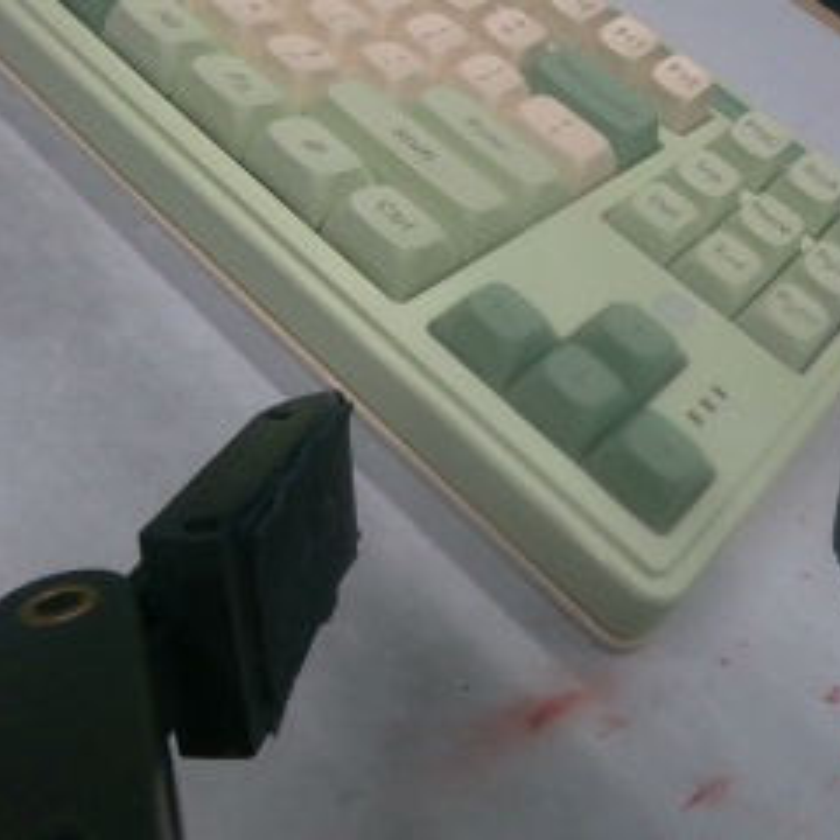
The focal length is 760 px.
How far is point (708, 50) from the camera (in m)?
0.318
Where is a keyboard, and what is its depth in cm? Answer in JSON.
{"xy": [593, 281], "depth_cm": 16.3}
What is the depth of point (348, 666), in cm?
12.3
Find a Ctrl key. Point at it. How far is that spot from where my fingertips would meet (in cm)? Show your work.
Where the fingertips would meet: at (597, 464), depth ≈ 11.2 cm
Ctrl key: at (393, 239), depth ≈ 14.4 cm
Ahead = object depth - fingertip depth = 14.4 - 11.2 = 3.2 cm
Right of the fingertips ≈ -3.6 cm
Down from the fingertips ≈ -4.0 cm
Straight-line distance = √(ahead² + right² + down²) = √(3.2² + (-3.6)² + (-4.0)²) = 6.3 cm
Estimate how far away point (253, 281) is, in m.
0.150
